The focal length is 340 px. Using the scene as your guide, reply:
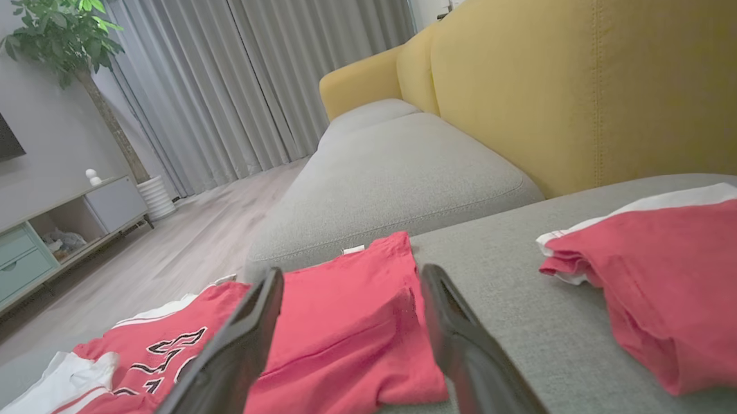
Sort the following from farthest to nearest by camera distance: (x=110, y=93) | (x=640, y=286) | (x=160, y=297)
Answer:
(x=110, y=93)
(x=160, y=297)
(x=640, y=286)

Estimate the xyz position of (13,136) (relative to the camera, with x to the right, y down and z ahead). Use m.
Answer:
(-2.337, -0.479, 2.100)

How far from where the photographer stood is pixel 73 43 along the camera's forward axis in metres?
2.546

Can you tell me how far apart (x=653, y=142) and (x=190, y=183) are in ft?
13.246

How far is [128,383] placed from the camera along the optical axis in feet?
0.891

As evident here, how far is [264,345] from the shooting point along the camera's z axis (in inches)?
3.23

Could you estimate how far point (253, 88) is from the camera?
3472 mm

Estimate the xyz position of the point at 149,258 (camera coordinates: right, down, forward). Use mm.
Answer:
(-1377, 319, 2033)

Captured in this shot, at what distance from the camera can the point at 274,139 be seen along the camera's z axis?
3628 millimetres

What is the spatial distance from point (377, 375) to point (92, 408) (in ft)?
0.765

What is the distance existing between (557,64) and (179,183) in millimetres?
4005

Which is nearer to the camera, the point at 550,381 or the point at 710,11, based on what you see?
the point at 550,381

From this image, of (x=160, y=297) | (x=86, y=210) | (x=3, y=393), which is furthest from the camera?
(x=86, y=210)

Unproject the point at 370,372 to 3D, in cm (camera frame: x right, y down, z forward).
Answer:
(0.1, 10.4, 20.5)

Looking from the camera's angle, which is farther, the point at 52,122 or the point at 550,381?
the point at 52,122

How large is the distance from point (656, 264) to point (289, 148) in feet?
12.057

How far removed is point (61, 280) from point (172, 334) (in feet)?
8.951

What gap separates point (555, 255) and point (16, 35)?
3.591 m

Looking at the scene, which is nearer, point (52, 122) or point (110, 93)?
point (52, 122)

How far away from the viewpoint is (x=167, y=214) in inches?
123.75

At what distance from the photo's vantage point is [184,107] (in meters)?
3.513

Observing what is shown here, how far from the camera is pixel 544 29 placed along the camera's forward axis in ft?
1.812

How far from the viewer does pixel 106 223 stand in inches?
91.15
